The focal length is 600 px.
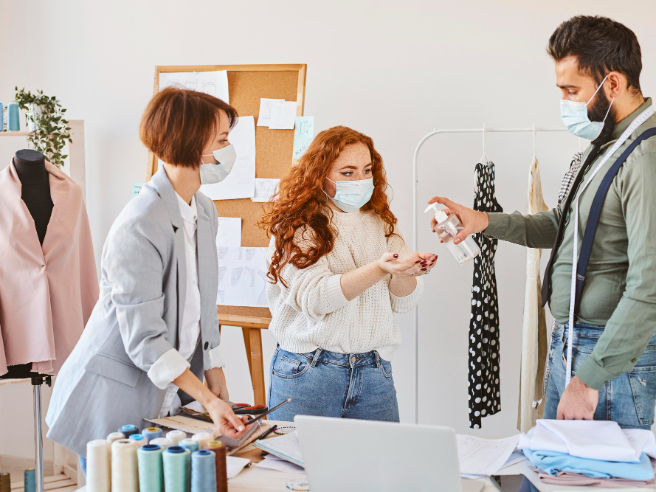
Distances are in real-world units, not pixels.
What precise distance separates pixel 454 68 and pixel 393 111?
0.36 m

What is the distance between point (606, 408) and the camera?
1461 mm

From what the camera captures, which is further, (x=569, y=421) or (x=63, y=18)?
(x=63, y=18)

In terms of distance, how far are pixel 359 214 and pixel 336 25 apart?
1490mm

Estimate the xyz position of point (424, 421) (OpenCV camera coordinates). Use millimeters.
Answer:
(491, 893, 3064)

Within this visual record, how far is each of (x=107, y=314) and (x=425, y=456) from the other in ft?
2.70

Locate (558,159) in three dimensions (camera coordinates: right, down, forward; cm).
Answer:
(109, -41, 283)

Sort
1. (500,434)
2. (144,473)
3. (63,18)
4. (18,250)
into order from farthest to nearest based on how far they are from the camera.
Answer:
(63,18)
(500,434)
(18,250)
(144,473)

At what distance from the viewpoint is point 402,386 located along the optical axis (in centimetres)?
313

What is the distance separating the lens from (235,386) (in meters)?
3.37

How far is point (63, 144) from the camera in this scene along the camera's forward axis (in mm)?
3029

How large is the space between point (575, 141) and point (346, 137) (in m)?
1.39

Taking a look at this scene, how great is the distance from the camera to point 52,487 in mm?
3055

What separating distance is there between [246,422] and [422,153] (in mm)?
1897

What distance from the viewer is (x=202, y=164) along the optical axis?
5.25 feet

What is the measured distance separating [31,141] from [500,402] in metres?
2.67

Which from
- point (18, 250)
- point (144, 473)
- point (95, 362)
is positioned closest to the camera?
point (144, 473)

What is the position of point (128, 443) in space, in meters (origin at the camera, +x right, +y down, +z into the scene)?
(-0.40, 0.40, 1.22)

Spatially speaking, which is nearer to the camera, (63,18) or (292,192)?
(292,192)

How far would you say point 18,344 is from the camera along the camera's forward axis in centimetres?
238

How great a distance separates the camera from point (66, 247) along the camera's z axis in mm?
2471

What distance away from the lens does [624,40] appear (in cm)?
146

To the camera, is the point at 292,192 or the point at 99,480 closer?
the point at 99,480
